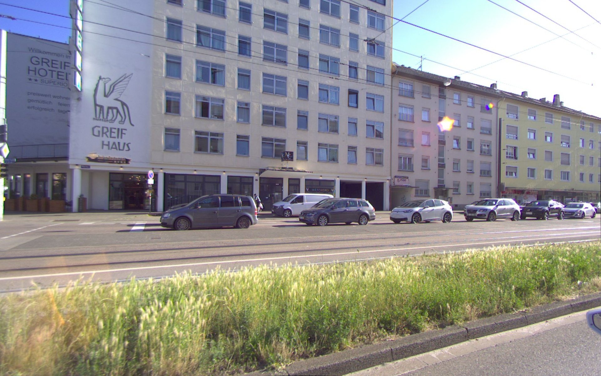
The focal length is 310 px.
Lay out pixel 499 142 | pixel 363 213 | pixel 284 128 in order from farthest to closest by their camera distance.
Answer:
pixel 499 142
pixel 284 128
pixel 363 213

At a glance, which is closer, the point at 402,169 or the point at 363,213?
the point at 363,213

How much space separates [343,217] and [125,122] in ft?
59.1

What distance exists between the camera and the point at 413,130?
3619cm

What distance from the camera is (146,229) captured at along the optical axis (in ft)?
43.5

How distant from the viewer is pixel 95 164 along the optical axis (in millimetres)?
22587

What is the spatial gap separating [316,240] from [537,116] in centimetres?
5285

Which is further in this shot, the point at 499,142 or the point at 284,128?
the point at 499,142

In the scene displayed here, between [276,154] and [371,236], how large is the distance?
18060mm

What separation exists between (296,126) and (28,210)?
844 inches

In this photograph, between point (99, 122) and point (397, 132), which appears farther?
point (397, 132)

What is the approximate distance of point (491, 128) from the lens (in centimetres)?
4245

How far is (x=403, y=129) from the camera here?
35.7 m

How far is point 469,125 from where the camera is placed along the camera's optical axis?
40.8m

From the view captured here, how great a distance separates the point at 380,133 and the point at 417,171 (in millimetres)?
6890

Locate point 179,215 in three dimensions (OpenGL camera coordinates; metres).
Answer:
(-5.28, -1.04, -13.15)

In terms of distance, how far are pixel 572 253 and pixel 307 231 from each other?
8.10m

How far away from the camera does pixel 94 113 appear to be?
22.4m

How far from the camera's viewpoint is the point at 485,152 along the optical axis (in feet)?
137

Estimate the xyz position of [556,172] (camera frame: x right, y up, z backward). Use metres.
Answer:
(40.62, 2.76, -49.34)

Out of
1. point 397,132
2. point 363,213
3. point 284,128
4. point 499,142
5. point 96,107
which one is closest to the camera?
point 363,213

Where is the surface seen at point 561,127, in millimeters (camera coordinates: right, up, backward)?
(42110, 9888, -50120)

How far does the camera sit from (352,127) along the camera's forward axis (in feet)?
106
